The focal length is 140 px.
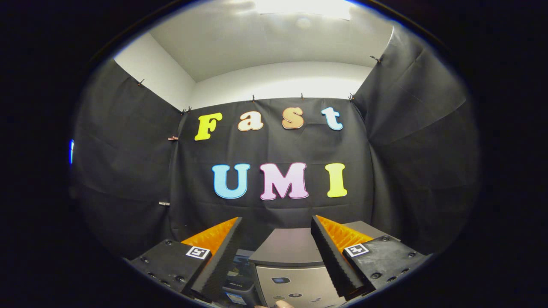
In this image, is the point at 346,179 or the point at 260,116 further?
the point at 260,116

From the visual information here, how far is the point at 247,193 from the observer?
3.356 feet

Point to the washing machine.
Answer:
(291,282)

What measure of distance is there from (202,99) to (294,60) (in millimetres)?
1815

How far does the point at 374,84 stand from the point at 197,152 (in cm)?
174.5

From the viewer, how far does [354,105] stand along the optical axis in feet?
4.023

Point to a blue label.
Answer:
(235, 298)

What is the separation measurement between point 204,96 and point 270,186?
193.7 centimetres

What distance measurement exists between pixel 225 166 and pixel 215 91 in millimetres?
1595

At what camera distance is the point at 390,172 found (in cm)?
79.4

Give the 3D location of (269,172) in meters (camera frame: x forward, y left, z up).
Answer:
(1.075, 0.061, -0.113)

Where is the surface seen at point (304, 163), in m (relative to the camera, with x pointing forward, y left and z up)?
(1.089, -0.210, -0.030)

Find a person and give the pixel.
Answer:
(283,304)

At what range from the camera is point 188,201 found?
990 mm

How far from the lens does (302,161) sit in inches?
43.14

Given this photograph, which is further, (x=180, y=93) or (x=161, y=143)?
(x=180, y=93)

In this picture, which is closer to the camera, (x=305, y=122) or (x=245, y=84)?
(x=305, y=122)

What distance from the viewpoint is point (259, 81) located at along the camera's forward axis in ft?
5.804

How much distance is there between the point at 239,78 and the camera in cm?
187.5

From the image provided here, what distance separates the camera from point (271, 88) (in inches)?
65.58
